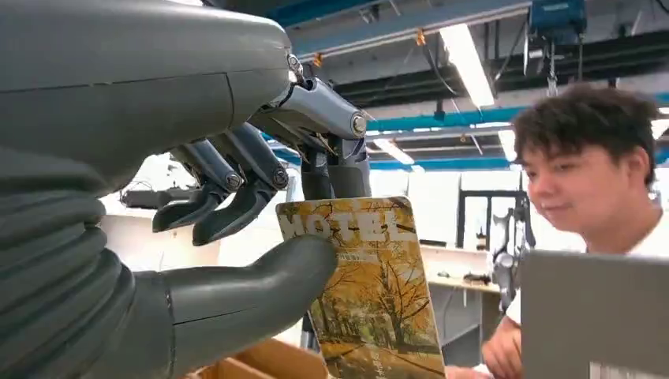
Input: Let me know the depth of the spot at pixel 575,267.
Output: Around 20.1 centimetres.
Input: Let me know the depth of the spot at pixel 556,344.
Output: Around 20.7 centimetres.
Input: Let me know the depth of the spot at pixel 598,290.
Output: Around 19.7 centimetres.
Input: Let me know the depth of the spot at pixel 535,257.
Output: Around 20.8 centimetres.
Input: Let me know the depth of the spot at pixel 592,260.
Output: Around 19.8 centimetres.
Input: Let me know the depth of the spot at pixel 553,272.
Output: Around 20.5 centimetres.
